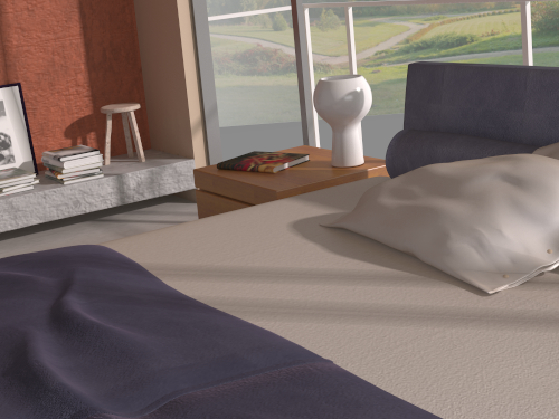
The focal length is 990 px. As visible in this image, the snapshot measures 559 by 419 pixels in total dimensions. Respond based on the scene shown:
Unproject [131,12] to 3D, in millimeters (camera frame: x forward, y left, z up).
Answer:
(6068, 920, 1224)

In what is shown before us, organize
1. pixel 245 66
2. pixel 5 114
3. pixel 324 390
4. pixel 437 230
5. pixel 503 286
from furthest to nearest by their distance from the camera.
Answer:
pixel 245 66 → pixel 5 114 → pixel 437 230 → pixel 503 286 → pixel 324 390

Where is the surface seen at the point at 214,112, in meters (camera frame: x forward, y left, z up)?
(5.81, 0.39, 0.57)

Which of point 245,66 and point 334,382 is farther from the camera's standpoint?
point 245,66

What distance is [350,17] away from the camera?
18.8 ft

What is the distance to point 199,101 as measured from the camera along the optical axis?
18.9 feet

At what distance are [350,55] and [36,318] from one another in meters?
3.80

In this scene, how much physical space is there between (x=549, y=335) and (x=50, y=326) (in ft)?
3.54

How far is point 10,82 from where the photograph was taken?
5.71 metres

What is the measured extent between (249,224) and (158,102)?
3.10 m

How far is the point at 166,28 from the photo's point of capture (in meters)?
5.77

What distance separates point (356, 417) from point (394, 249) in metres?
1.05

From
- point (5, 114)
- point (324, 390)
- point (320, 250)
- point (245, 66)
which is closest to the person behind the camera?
point (324, 390)

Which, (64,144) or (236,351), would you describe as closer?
(236,351)

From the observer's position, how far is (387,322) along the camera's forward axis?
2.21 metres

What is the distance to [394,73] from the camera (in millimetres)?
22366

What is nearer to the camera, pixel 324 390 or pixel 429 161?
pixel 324 390

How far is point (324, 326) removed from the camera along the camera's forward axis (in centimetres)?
221

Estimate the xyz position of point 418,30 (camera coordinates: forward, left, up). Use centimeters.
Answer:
(2208, -307, 397)

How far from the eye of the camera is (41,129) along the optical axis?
587 centimetres

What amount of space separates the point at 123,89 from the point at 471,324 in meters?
4.31

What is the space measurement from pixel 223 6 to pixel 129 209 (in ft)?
56.1

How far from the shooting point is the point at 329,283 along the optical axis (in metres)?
2.50
